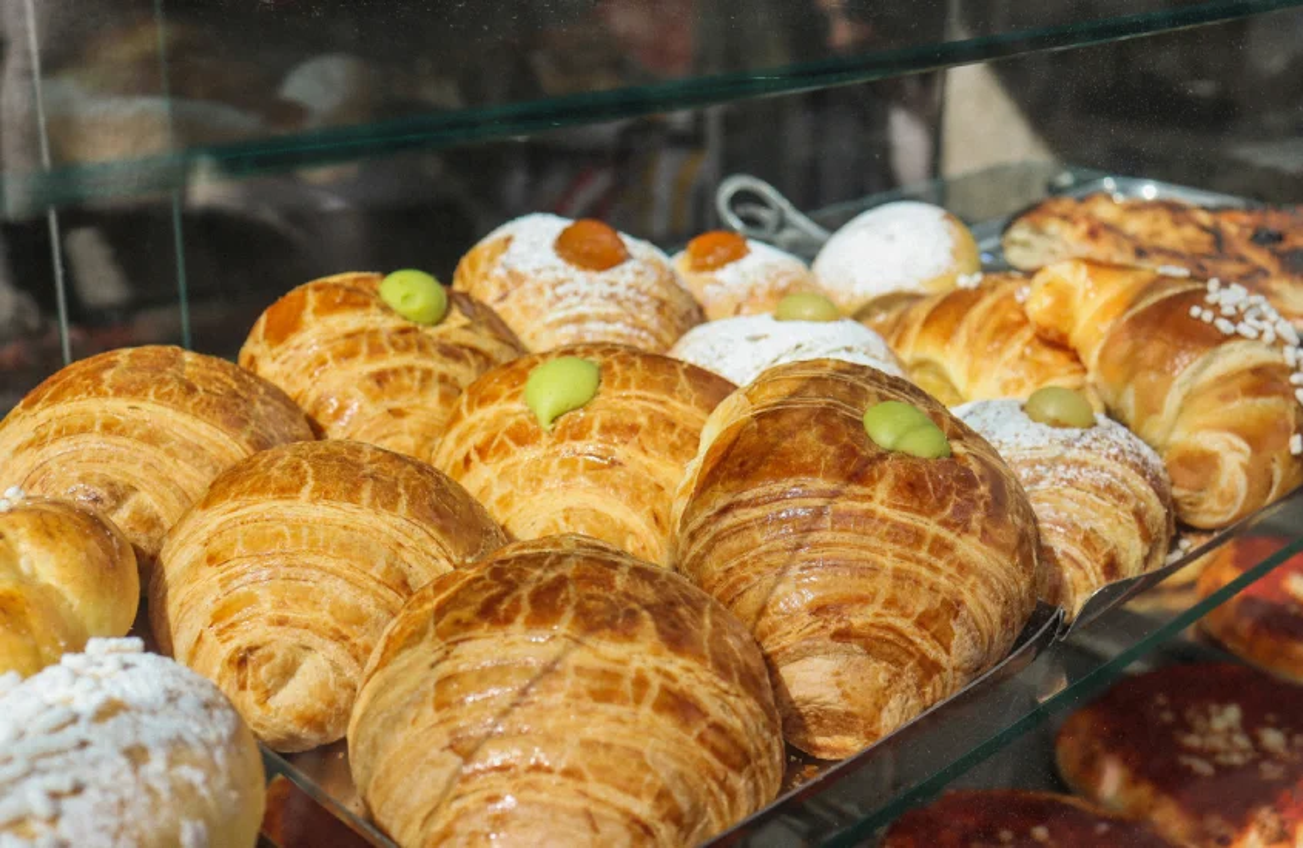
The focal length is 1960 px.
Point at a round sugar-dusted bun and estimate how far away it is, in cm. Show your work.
Position in the image: (579, 286)
Edges: (461, 261), (699, 310)
Size in pixels = √((699 − 461)² + (310 − 261)²) = 243 px
Physical size ≈ 9.3 cm
Distance = focal length × physical size / size in pixels = 1960 × 9.3 / 243 = 75.0 cm
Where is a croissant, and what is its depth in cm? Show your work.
Position in the image: (856, 551)
Edges: (739, 390), (955, 689)
Size in pixels = √((955 − 739)² + (689 − 390)²) = 369 px
Physical size ≈ 10.2 cm
Distance = focal length × physical size / size in pixels = 1960 × 10.2 / 369 = 54.2 cm
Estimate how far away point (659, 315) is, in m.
0.742
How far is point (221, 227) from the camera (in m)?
0.920
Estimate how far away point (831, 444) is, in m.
0.549
